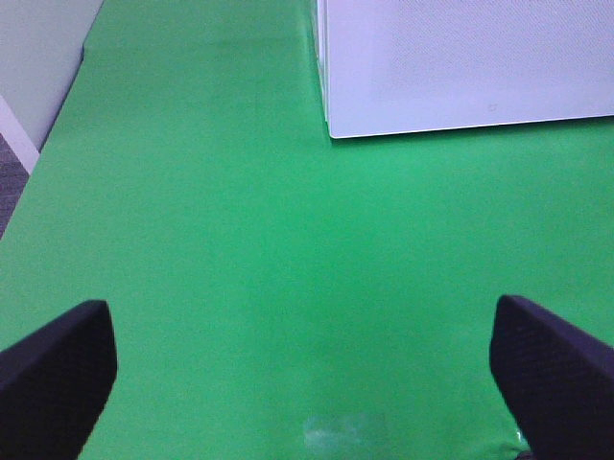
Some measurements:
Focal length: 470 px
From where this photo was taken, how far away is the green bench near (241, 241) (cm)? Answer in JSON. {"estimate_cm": 46.9}
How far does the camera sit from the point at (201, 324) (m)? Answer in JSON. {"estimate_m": 0.408}
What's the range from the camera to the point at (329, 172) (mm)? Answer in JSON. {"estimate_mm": 531}
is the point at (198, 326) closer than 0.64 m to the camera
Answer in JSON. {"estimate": true}
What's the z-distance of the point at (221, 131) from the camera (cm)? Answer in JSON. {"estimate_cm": 59.4}
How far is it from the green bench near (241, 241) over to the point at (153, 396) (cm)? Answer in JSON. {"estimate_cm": 16.1}
